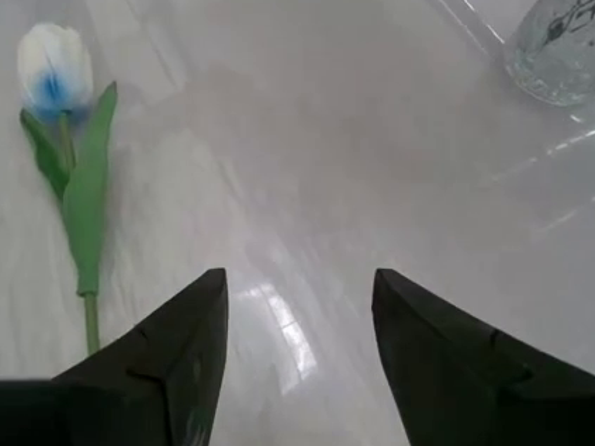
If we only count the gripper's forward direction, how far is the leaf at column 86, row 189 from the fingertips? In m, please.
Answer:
0.100
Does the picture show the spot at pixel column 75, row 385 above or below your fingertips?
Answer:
below
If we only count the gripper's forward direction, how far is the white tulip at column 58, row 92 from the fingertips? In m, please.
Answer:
0.130
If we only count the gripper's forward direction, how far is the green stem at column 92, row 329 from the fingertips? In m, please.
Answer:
0.070
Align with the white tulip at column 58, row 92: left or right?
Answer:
left
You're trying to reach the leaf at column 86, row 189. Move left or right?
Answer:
left
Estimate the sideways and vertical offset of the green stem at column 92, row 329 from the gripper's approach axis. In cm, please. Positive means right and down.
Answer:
[-8.3, 6.1]
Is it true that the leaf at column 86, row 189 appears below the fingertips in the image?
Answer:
no
